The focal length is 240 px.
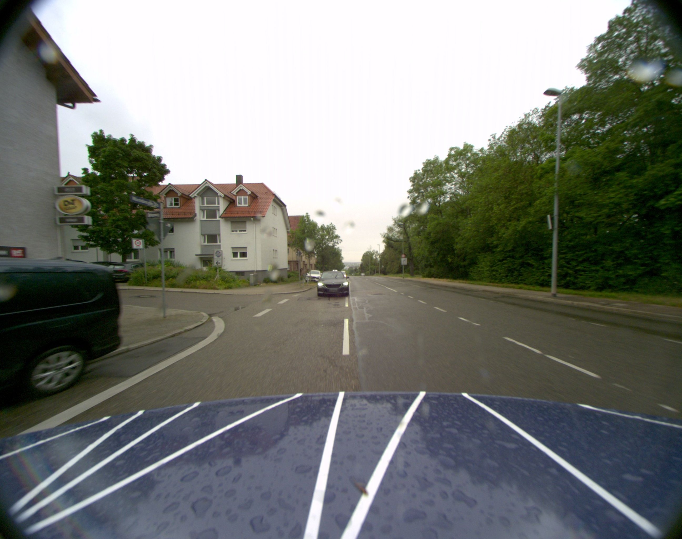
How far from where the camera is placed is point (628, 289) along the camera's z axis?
1090 cm

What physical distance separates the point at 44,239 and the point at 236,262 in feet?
55.4

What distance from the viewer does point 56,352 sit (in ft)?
11.1

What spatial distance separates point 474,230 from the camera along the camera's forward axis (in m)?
22.0

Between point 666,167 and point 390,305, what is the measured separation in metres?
11.9

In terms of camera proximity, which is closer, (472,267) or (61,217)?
(61,217)

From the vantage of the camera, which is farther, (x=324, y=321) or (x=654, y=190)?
(x=654, y=190)

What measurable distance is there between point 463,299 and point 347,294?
5.98m

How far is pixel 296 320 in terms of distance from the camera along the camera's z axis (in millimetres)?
8167

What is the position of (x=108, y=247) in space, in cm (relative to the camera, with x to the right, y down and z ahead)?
(-2078, -216, 2126)

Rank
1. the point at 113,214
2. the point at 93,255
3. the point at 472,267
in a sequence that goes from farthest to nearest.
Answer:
the point at 472,267
the point at 93,255
the point at 113,214

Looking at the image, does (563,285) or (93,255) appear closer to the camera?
(563,285)

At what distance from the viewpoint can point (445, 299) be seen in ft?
33.8

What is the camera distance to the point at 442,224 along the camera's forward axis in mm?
33560

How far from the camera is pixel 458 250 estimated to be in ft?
114

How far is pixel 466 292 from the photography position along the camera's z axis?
13324 mm

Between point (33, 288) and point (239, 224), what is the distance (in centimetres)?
2323

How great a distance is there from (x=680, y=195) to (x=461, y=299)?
27.2 ft

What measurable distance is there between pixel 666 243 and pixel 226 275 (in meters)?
25.0

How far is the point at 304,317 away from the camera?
28.3 ft

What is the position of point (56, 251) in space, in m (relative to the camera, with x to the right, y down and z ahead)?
(-9.96, -0.73, 8.35)

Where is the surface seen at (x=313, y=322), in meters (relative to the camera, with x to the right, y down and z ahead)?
(-0.94, 1.62, 7.74)

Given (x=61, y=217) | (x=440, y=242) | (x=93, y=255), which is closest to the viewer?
(x=61, y=217)
